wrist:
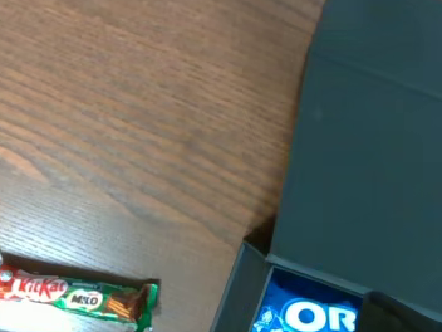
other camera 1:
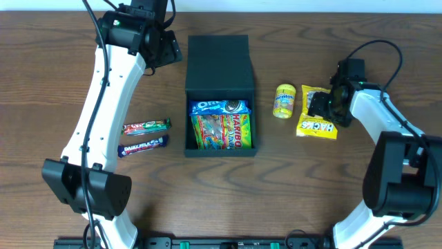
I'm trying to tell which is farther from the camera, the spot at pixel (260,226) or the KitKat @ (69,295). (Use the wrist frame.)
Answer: spot at pixel (260,226)
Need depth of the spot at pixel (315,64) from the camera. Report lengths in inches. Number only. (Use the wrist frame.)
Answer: 13.5
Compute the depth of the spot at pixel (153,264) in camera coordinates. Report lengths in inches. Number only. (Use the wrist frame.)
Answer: 13.0
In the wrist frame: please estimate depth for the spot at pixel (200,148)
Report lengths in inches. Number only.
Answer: 13.3
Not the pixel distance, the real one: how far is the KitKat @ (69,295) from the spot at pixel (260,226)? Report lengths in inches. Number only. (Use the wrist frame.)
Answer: 6.3
